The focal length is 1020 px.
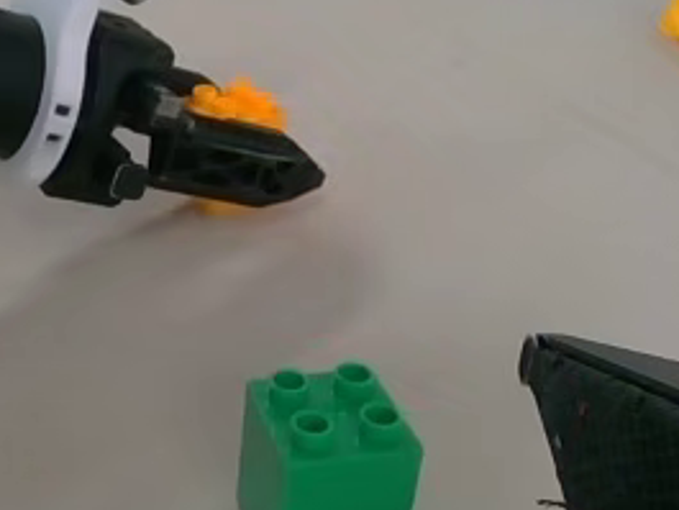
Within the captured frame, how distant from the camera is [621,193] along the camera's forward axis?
0.454 m

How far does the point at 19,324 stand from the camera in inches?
12.39

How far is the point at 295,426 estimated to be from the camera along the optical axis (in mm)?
224

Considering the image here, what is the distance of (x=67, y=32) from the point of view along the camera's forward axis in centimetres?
30.7

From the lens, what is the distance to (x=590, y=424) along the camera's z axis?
0.322ft

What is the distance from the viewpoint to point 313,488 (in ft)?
0.735

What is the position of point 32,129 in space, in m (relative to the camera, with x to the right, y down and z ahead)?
(-0.097, -0.040, 0.315)

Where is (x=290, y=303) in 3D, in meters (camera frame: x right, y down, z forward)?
(-0.017, 0.016, 0.346)

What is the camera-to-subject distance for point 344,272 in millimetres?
369

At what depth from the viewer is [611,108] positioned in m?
0.549

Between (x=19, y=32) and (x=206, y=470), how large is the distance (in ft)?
0.485

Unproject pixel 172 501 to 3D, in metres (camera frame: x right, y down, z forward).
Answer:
(-0.042, 0.062, 0.254)

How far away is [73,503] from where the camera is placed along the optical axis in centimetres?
24.8
